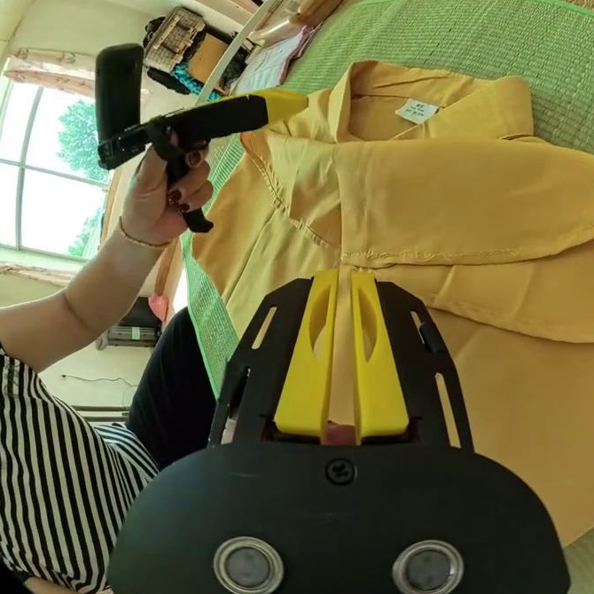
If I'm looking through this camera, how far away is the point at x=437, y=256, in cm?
I'd estimate 20.2 cm.
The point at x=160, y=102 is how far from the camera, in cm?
Maybe 250.5 cm.
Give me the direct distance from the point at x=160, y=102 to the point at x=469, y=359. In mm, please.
Just about 4082 mm.
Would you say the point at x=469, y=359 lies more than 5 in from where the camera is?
Yep.
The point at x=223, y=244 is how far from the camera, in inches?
It's about 22.6 in away.
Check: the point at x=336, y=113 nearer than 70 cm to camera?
Yep.
